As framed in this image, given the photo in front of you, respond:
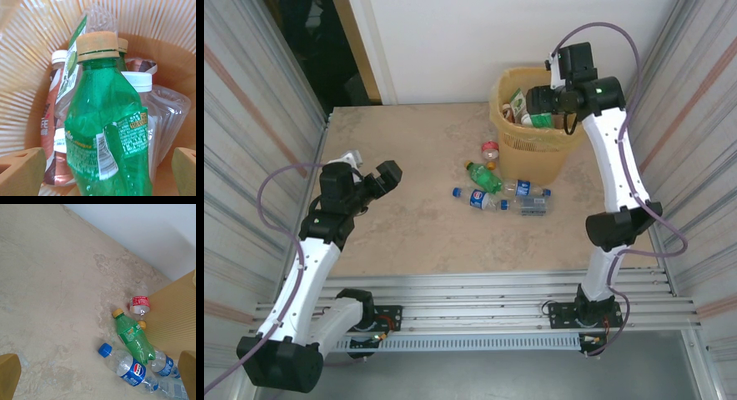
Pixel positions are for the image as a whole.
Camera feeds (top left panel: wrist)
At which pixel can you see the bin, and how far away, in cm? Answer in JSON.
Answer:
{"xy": [174, 49], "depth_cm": 22.0}

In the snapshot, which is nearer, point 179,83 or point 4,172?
point 4,172

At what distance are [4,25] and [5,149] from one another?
12.2 centimetres

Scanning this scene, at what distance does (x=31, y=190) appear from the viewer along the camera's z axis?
8.1 cm

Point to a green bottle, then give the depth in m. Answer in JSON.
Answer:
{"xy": [104, 135], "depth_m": 0.101}

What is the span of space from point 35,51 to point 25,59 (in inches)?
0.66

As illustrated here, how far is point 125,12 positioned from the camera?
192 mm

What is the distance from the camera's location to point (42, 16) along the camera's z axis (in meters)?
0.172

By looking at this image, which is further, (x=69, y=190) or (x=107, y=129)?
(x=69, y=190)

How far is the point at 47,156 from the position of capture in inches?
7.26

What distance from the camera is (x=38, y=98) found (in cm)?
22.0

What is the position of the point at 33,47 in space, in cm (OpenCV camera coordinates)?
(-7.2, -5.7, 18.4)

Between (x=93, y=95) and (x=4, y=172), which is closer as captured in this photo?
(x=4, y=172)

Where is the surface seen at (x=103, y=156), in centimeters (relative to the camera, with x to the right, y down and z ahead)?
(0.4, 3.7, 10.1)

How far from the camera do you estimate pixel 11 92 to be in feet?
0.568

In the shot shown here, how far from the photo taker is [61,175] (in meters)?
0.177

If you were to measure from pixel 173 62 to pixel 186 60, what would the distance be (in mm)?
21

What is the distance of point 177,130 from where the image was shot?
190mm

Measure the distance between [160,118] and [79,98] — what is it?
4.22 inches
